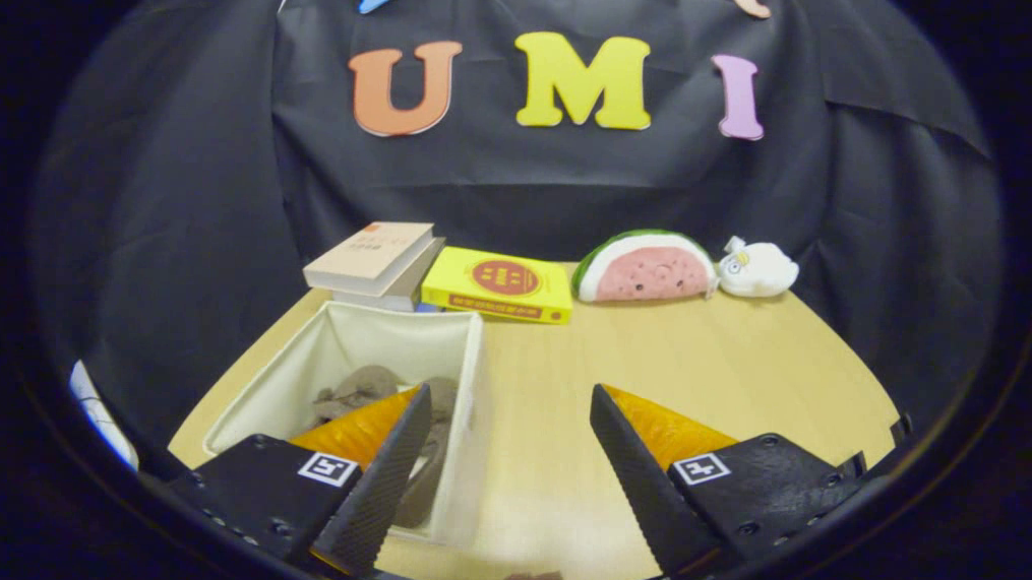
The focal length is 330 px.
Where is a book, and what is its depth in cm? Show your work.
Location: (491, 282)
Edge pixels: (427, 274), (571, 295)
Span in the image = √((571 - 427)² + (295 - 274)²) = 146 px
Real span ≈ 26.6 cm
Depth = focal length × real span / span in the image = 330 × 26.6 / 146 = 60.1 cm
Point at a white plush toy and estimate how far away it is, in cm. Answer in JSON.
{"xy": [757, 270], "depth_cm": 57.6}
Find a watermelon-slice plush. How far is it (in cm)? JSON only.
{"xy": [649, 265], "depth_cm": 58.9}
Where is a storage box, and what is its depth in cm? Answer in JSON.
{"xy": [423, 343], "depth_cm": 33.5}
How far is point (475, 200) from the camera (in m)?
0.881
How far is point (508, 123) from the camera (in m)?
0.810
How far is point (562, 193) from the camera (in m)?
0.862
